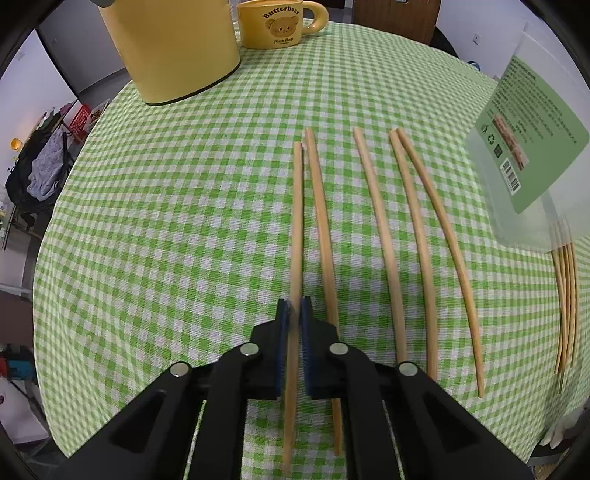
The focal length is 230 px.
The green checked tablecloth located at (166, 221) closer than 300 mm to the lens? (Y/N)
Y
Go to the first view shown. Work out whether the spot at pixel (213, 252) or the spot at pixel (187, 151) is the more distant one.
the spot at pixel (187, 151)
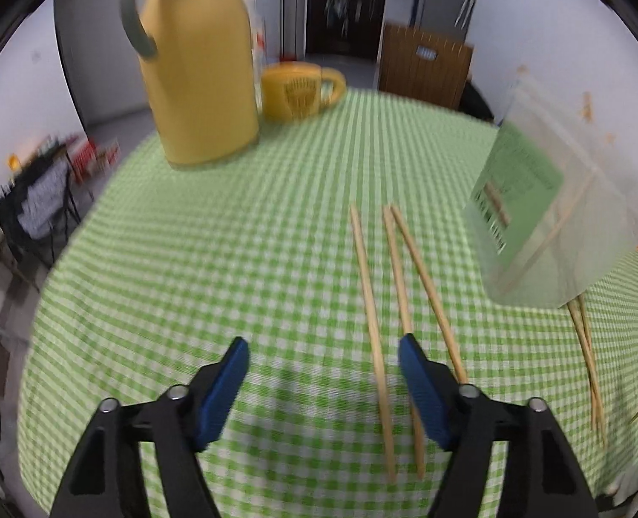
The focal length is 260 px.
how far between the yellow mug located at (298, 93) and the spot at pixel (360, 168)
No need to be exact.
around 160 mm
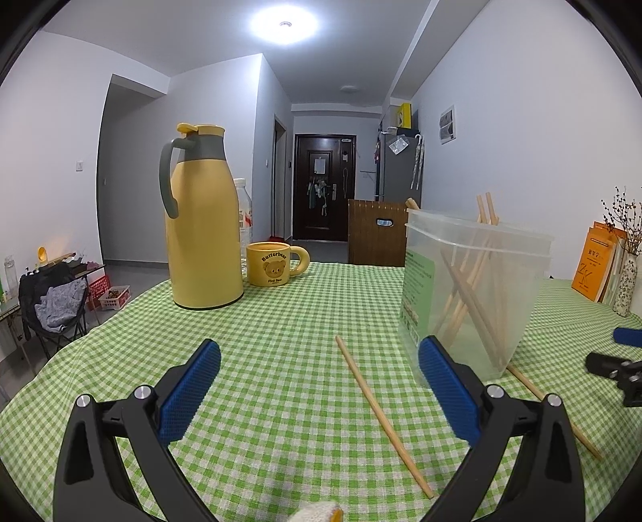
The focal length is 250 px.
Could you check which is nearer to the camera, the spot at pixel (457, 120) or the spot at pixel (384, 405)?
the spot at pixel (384, 405)
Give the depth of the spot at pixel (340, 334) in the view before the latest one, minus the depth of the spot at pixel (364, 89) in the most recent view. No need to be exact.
-2874 mm
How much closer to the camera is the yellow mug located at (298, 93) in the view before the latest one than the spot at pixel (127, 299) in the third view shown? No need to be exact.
1598 mm
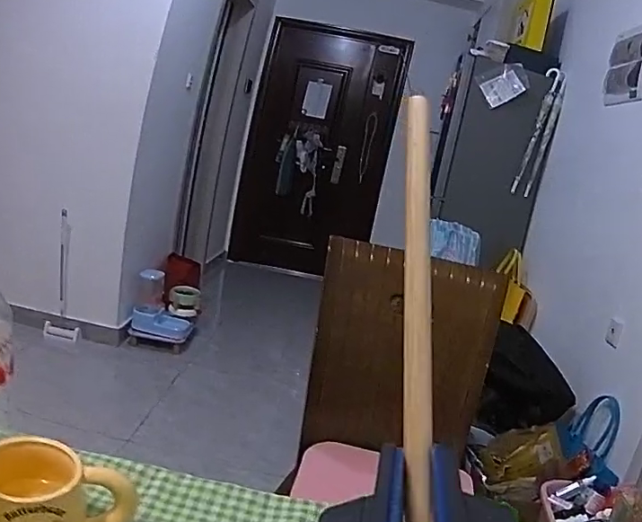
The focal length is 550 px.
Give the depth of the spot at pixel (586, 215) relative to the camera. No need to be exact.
around 2101 mm
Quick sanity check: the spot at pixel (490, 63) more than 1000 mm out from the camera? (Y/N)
Y
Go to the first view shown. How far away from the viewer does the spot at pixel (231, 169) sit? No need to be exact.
around 160 mm
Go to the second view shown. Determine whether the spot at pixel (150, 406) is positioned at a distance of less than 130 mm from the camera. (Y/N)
Y
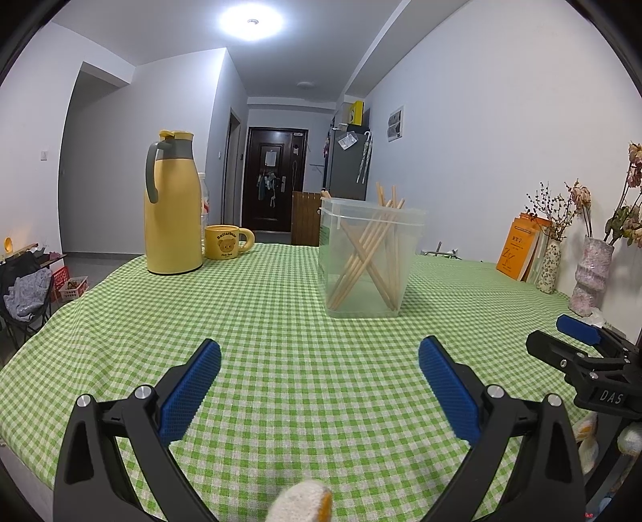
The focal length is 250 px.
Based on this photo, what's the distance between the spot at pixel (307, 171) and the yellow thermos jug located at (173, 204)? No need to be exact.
around 4524 mm
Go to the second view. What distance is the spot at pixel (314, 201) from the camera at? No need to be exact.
around 262 mm
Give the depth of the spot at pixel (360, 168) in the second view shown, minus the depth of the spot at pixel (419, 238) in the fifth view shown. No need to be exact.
-53 mm
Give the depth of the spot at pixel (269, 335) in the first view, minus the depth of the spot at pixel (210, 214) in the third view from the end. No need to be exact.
-263 mm
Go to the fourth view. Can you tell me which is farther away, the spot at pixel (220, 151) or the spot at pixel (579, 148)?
the spot at pixel (220, 151)
